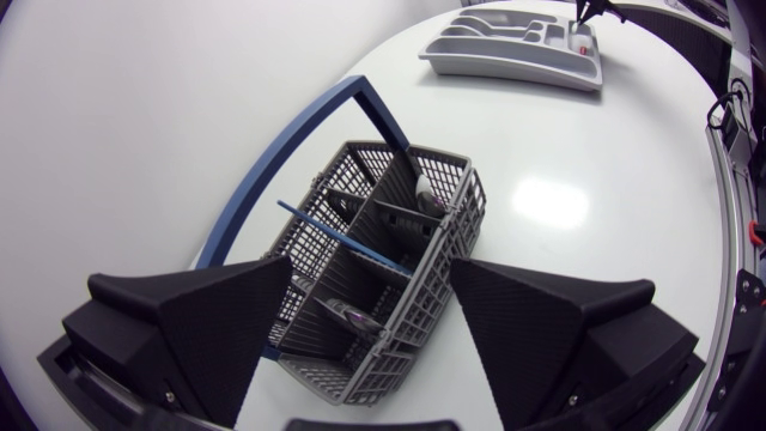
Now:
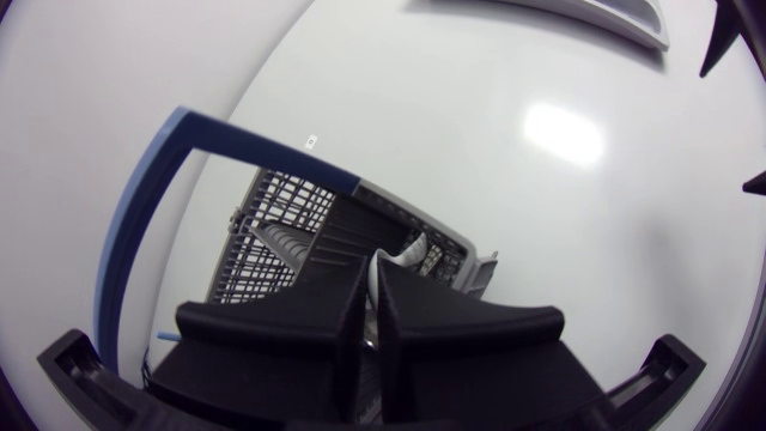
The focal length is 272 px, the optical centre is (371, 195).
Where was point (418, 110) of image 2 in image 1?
[429, 146]
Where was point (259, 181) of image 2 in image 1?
[337, 157]
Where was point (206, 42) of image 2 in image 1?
[261, 88]
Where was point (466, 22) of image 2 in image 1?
[461, 91]
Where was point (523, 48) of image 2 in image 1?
[499, 105]
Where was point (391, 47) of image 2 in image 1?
[409, 108]
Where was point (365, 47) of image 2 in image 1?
[390, 108]
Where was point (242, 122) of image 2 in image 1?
hidden
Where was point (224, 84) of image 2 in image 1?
[268, 127]
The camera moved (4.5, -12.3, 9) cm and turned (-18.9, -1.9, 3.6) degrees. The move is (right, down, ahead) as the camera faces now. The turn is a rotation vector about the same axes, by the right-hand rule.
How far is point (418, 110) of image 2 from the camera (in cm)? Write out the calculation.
In image 1: (429, 146)
Lens distortion: small
With the camera's turn undone = (429, 146) rotated by (18.9, 1.9, -3.6) degrees = (440, 38)
Disparity in y = 38 - 110 = -72 px
Pixels from centre = 38 - 195 = -157 px
Depth = (focal length * move down - pixels from centre * move ahead) / disparity = (272 * (-12.3) - (-157) * 9) / (-72) = (-3345.6 - (-1413)) / (-72) = -1932.6 / (-72) = 26.8 cm
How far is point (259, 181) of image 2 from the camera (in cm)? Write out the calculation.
In image 1: (337, 157)
Lens distortion: too large to triangulate
Depth by eye ≈ 17.9 cm
